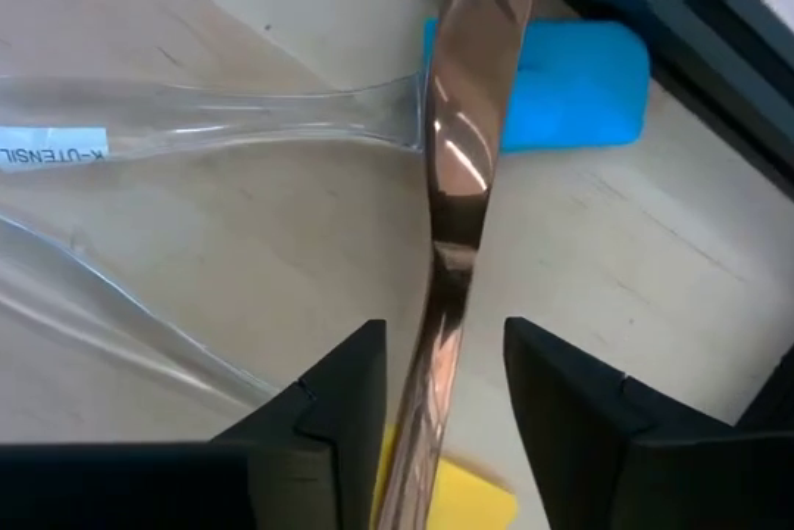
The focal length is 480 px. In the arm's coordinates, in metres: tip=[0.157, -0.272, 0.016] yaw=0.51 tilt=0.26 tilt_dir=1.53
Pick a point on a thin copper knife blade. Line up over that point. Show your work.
Thin copper knife blade: pixel (449, 251)
Where the gripper would land: (447, 331)
Error right in the picture ≈ 0.000 m
Error up in the picture ≈ 0.021 m
Picture right, in the arm's axes = (cos(yaw), sin(yaw)) = (cos(0.51), sin(0.51)) = (0.873, 0.488)
Picture up, in the arm's axes = (-sin(yaw), cos(yaw)) = (-0.488, 0.873)
Move = error right * picture right + error up * picture up = 0.000 * (0.873, 0.488) + 0.021 * (-0.488, 0.873) = (-0.010, 0.018) m
Goal = tip + move = (0.157, -0.272) + (-0.010, 0.018) = (0.147, -0.254) m
Length of the move = sqrt((-0.010)^2 + 0.018^2) = 0.021 m
Already lined up (within 0.02 m)? 0.021 >= 0.02, so no
